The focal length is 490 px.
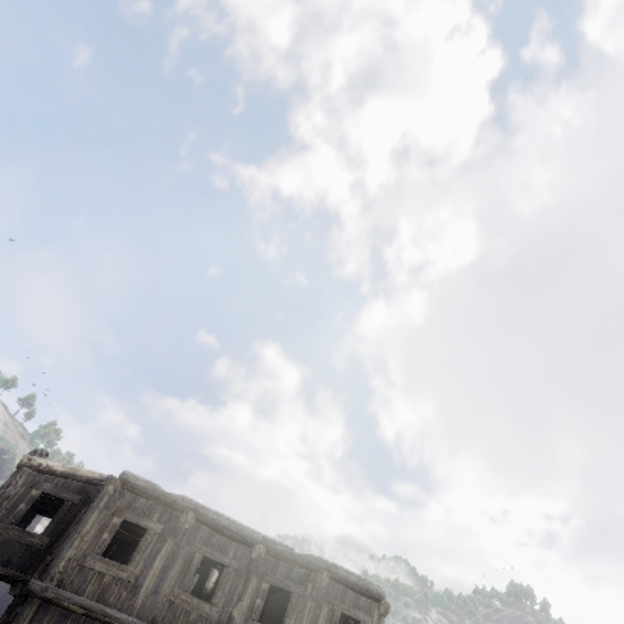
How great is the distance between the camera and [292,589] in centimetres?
1460

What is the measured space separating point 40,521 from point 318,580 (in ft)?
110

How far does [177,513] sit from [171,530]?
1.41ft

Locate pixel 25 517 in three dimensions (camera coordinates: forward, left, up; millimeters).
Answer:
(18694, 9720, -7094)

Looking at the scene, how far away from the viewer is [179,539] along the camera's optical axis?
1414 centimetres

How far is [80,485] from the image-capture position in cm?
1582

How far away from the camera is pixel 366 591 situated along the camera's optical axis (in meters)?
15.5

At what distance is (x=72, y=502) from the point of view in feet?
50.7

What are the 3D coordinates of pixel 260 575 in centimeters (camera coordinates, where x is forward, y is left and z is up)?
(1453, 130, -743)

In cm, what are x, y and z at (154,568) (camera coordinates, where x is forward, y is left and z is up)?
(1361, 390, -659)

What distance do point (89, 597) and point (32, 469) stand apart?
4452 millimetres

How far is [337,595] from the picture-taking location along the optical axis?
1509 cm

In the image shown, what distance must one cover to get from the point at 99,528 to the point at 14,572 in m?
2.70

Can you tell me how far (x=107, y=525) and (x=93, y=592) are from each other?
4.80 ft

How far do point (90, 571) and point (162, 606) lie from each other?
6.50 feet

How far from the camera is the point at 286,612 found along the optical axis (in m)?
14.3

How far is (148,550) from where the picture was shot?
45.1ft

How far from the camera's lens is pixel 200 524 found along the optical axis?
14543mm
